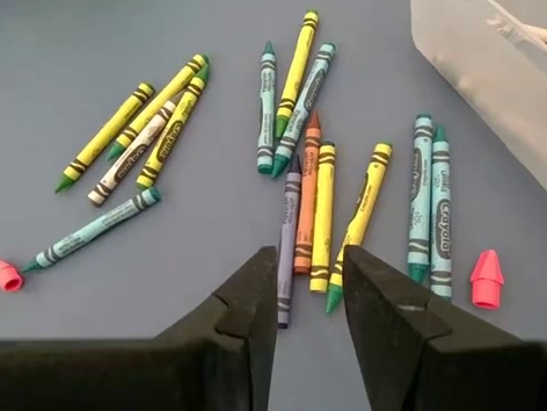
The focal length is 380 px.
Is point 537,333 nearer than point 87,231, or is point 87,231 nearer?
point 537,333

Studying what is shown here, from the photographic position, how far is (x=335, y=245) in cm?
18.9

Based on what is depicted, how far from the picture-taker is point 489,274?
16.2 cm

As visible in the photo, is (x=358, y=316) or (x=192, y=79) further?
(x=192, y=79)

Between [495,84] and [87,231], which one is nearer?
[495,84]

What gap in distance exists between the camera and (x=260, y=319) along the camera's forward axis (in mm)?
70

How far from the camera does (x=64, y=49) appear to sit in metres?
0.290

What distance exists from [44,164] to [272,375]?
0.659 feet

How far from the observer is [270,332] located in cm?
8.8

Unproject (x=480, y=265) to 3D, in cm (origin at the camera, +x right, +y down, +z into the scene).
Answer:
(9.2, 2.6, 16.6)

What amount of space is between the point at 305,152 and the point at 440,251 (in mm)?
84

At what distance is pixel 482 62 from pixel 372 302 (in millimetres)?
141

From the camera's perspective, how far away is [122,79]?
26.4 cm

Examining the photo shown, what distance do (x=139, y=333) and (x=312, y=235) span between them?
10.2 centimetres

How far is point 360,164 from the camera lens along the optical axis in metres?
0.202

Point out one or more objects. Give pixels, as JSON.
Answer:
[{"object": "clear tray", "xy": [531, 101]}]

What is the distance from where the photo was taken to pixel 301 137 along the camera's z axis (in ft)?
0.703

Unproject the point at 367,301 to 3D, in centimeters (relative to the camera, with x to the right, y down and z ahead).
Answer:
(2.1, 2.1, 8.4)
